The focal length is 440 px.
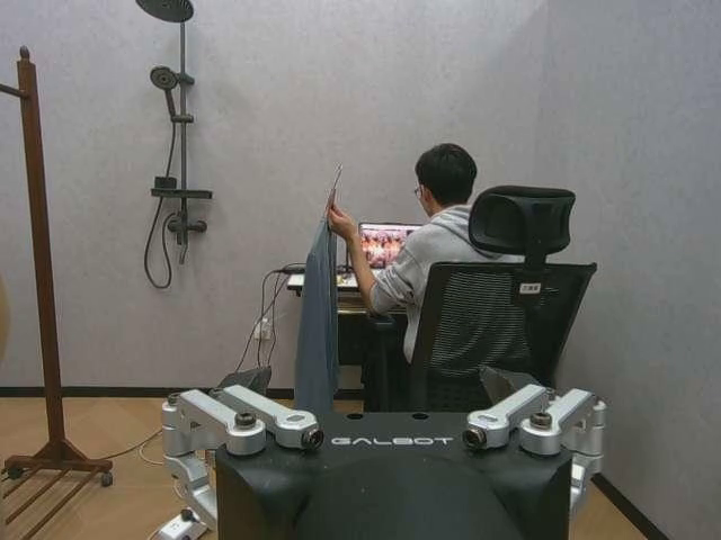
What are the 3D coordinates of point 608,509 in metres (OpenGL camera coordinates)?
(0.966, -0.904, -1.674)

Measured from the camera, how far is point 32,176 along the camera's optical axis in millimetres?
1474

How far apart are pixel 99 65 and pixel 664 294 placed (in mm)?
2639

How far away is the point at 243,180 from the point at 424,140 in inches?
37.98

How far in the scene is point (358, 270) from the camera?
1.468m

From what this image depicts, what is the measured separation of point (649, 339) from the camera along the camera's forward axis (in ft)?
5.041

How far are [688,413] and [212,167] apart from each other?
2224 mm

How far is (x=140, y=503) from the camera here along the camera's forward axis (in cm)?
161.7

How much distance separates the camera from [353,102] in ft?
7.443

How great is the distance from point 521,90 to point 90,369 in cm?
275.0

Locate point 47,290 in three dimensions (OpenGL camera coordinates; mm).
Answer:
(-1102, -64, -1567)

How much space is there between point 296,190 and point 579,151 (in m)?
1.359

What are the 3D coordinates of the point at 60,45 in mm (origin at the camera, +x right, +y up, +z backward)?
(-1440, 1112, -2136)

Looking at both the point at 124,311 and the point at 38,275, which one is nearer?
the point at 38,275

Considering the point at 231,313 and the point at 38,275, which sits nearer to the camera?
the point at 38,275

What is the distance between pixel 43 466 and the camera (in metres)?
1.684

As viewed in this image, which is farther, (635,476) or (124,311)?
(124,311)

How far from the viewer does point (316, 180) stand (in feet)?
7.590

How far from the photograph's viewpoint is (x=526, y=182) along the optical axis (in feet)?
7.758

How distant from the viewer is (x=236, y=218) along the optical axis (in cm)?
231.5

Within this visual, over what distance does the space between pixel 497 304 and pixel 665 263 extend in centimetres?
76.0
